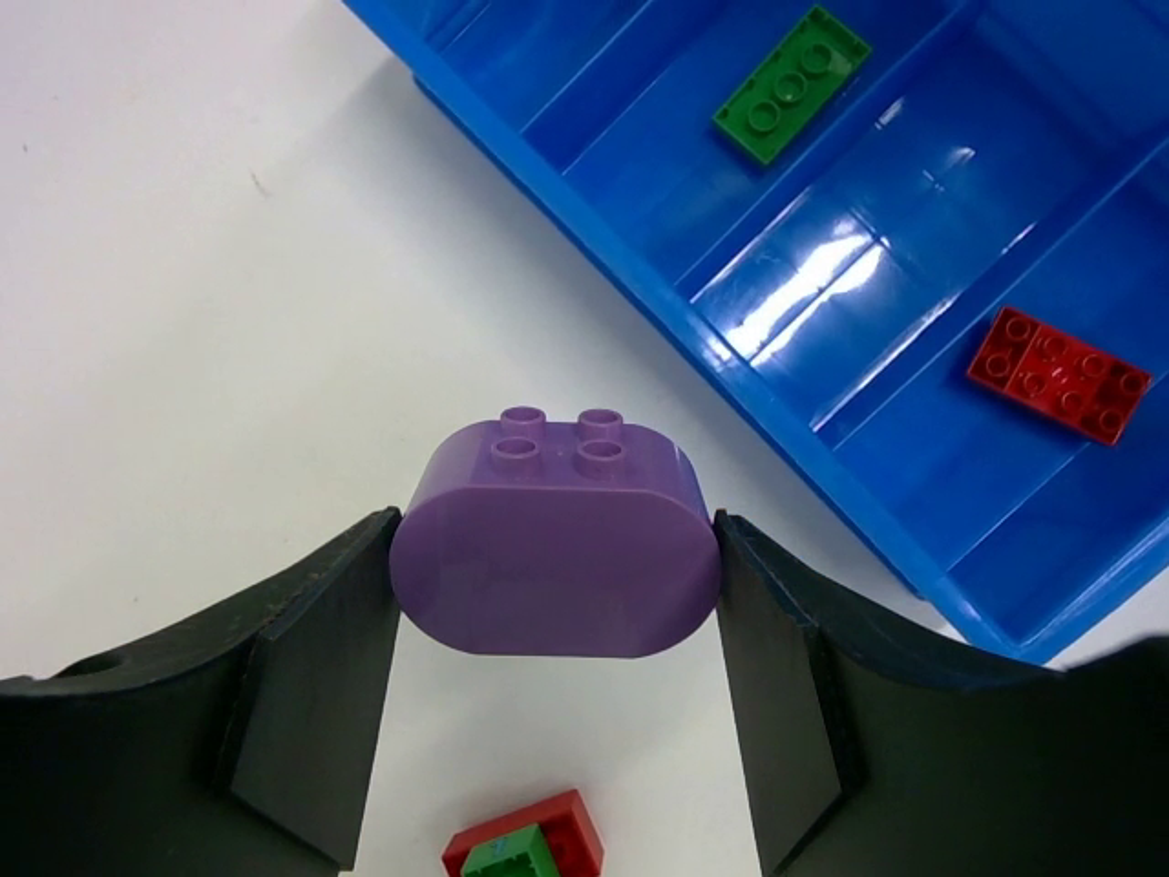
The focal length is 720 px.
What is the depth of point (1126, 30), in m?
0.25
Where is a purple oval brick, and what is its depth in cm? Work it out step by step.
Position in the image: (550, 538)
Opposite edges: (399, 528), (713, 535)
Span in pixels = √((713 − 399)² + (535 − 528)²) = 314 px
Actual span ≈ 5.7 cm
Depth = focal length × actual span / span in pixels = 720 × 5.7 / 314 = 13.1 cm
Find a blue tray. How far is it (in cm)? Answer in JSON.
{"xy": [983, 172], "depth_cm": 30.1}
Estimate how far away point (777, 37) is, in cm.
31.1
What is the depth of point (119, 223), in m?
0.35
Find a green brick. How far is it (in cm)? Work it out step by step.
Position in the image: (822, 53)
Opposite edges: (765, 61), (820, 110)
Span in pixels = √((820 − 765)² + (110 − 61)²) = 74 px
Actual span ≈ 3.2 cm
Depth = focal length × actual span / span in pixels = 720 × 3.2 / 74 = 31.1 cm
